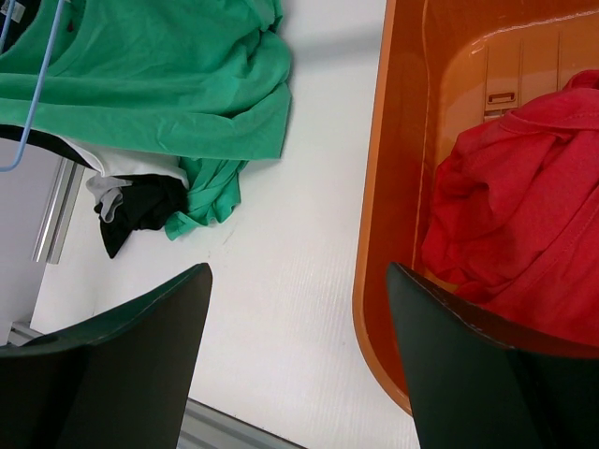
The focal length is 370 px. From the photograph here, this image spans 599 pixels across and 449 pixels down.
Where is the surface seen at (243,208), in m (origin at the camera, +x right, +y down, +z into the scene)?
(-0.083, -0.031, 0.537)

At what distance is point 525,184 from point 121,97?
1.267 feet

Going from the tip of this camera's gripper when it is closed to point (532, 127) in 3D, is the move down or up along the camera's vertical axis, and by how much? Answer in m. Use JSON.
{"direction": "up", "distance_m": 0.081}

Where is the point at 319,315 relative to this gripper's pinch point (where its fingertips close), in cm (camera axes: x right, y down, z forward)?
(2.4, 8.7, 29.2)

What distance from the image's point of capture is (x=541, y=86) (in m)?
0.36

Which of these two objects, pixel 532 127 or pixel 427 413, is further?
pixel 532 127

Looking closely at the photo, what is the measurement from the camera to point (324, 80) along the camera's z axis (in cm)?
51.8

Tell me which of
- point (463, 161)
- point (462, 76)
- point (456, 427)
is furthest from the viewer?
point (462, 76)

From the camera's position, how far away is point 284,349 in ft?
1.49

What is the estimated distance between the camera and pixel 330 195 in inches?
18.57

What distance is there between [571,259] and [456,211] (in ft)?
0.33

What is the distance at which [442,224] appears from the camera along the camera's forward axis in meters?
0.33

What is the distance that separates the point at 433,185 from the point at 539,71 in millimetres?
155

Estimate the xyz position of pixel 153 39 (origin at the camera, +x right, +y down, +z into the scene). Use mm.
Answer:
(-170, -220, 420)

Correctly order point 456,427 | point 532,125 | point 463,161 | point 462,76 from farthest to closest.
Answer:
point 462,76
point 463,161
point 532,125
point 456,427

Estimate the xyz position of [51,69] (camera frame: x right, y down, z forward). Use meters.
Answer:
(-0.237, -0.152, 0.345)

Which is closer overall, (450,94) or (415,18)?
(415,18)

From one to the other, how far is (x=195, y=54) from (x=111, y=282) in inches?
16.64

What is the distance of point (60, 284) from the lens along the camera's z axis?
73.5 centimetres

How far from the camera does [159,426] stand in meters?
0.10

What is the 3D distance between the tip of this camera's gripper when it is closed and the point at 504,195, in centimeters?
16.1

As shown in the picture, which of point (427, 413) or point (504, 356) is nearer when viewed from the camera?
point (504, 356)

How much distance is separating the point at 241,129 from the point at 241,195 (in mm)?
101

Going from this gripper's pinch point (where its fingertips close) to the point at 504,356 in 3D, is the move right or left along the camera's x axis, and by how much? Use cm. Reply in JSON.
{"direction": "right", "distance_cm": 3.7}

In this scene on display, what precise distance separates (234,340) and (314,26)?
0.47 meters

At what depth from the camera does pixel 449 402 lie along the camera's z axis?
0.09 metres

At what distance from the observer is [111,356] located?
0.242ft
